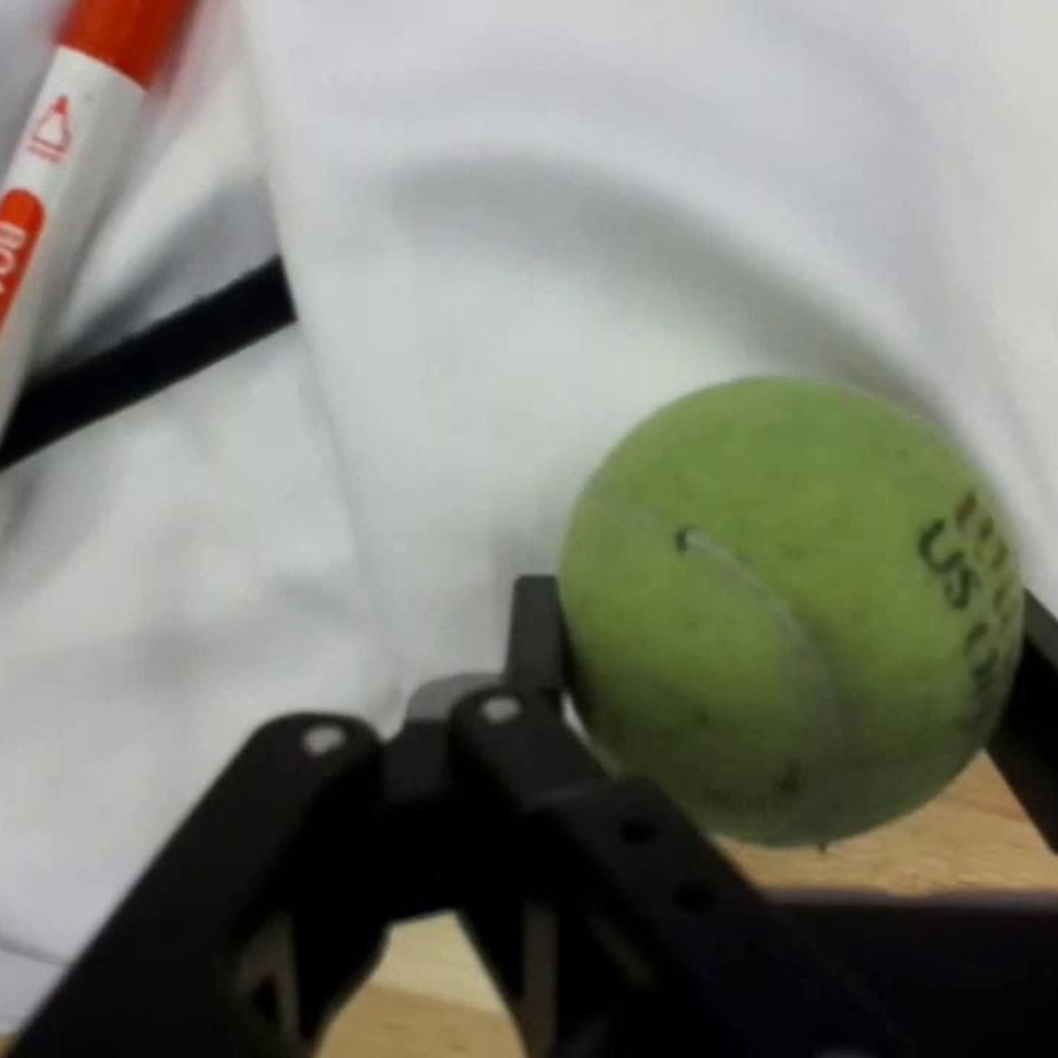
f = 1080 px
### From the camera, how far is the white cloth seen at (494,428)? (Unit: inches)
It's 7.5 inches away.

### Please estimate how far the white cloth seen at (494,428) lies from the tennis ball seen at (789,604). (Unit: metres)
0.085 metres

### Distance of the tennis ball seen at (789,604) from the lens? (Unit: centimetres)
The depth is 11.9 centimetres.

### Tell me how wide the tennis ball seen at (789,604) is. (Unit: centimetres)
About 5.7 centimetres.

